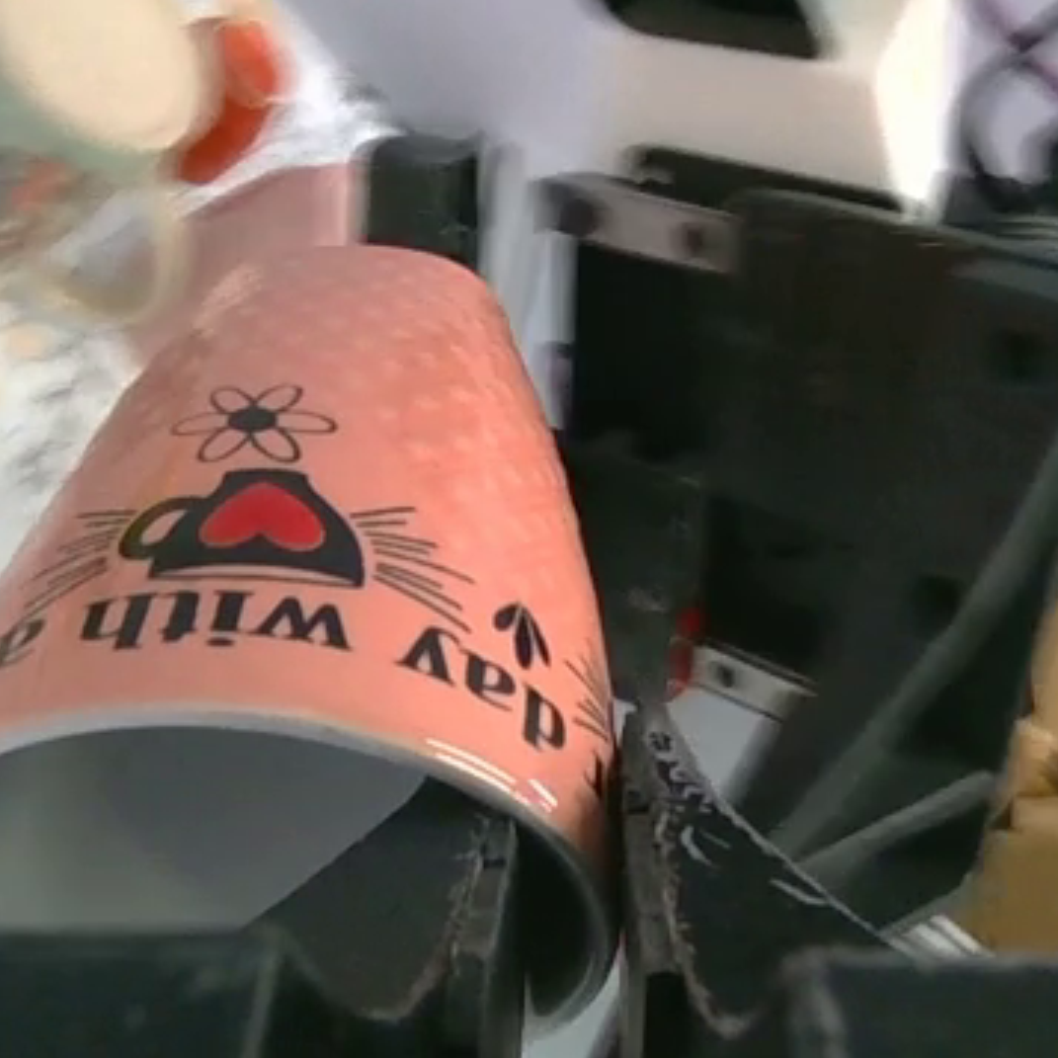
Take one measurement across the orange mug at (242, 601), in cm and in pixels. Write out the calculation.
Physical span ≈ 5.7 cm
Opposite edges: (9, 569), (602, 651)
Span in pixels = sqrt((602 - 9)^2 + (651 - 569)^2) = 599 px
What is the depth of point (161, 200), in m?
0.54
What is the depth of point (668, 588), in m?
0.22
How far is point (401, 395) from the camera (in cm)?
13.8
